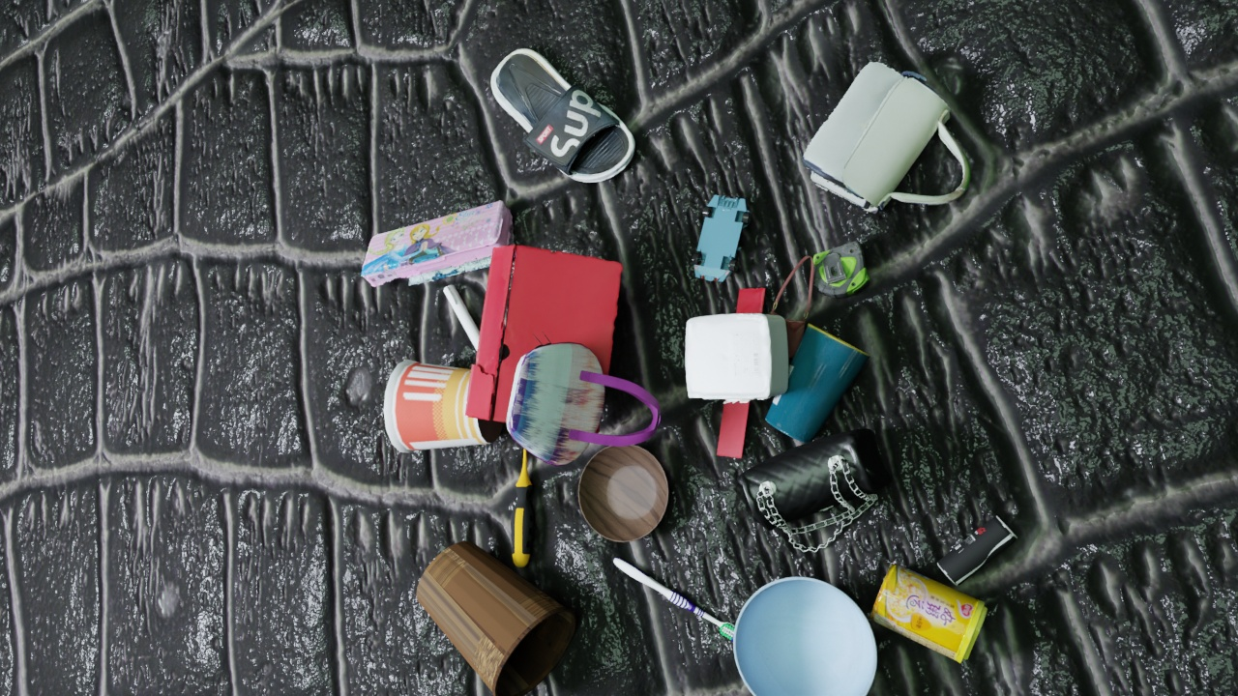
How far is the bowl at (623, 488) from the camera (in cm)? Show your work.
Endpoints: (623, 446), (623, 542)
Real span ≈ 11.9 cm
Span in pixels = 542 - 446 = 96 px
Focal length ≈ 890 px
Distance from the camera = focal length · real span / span in pixels = 890 · 11.9 / 96 = 110.3 cm
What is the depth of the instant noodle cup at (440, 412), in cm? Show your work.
Endpoints: (384, 424), (502, 424)
Real span ≈ 15.6 cm
Span in pixels = 502 - 384 = 118 px
Distance from the camera = focal length · real span / span in pixels = 890 · 15.6 / 118 = 117.7 cm
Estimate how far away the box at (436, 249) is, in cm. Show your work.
Endpoints: (361, 269), (511, 228)
Real span ≈ 22.1 cm
Span in pixels = √((511 - 361)² + (269 - 228)²) = 156 px
Distance from the camera = focal length · real span / span in pixels = 890 · 22.1 / 156 = 126.1 cm
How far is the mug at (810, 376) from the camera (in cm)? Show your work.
Endpoints: (840, 339), (789, 438)
Real span ≈ 12.6 cm
Span in pixels = √((840 - 789)² + (438 - 339)²) = 111 px
Distance from the camera = focal length · real span / span in pixels = 890 · 12.6 / 111 = 101.0 cm
